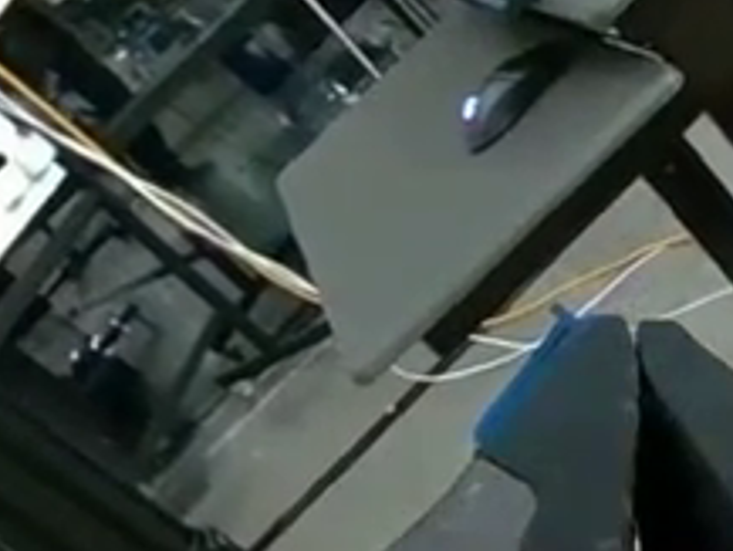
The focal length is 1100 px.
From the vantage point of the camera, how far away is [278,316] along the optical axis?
3324 mm

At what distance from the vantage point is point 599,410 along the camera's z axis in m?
0.082

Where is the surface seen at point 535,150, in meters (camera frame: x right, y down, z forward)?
(0.141, -0.103, 0.887)

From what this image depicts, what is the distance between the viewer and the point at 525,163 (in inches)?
34.63

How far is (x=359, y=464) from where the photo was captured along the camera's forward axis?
2.754 metres

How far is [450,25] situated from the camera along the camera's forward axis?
1220mm

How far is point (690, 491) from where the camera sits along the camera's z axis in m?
0.078

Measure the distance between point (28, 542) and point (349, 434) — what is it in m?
2.461

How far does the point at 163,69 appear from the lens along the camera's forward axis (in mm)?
3140

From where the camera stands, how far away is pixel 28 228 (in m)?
2.750

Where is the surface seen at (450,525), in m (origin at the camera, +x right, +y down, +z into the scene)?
(0.005, 0.015, 0.067)

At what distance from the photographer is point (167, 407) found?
11.539 feet

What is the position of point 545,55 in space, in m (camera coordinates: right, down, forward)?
(0.162, -0.197, 0.958)

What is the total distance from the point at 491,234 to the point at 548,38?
0.243 m
